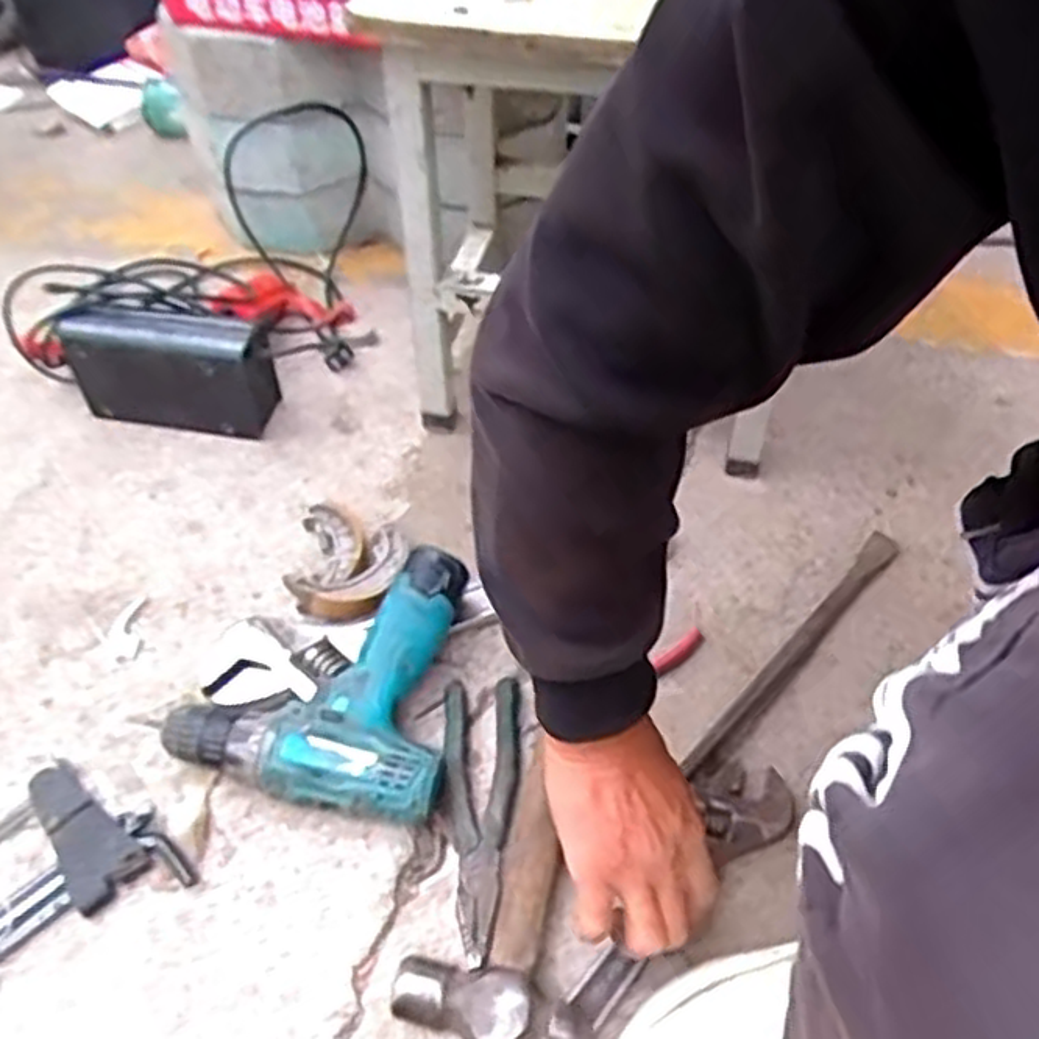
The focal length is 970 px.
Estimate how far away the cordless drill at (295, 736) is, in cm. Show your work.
Opposite edges: (168, 753), (439, 753)
True size across the line of sight ~ 18.5 cm
Size in pixels = 439 - 168 = 271 px
Distance = focal length * true size / size in pixels = 970 * 18.5 / 271 = 66.2 cm
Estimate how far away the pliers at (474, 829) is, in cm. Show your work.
Opposite edges: (465, 688), (465, 957)
True size across the line of sight ~ 17.5 cm
Size in pixels = 957 - 688 = 269 px
Distance = focal length * true size / size in pixels = 970 * 17.5 / 269 = 63.1 cm
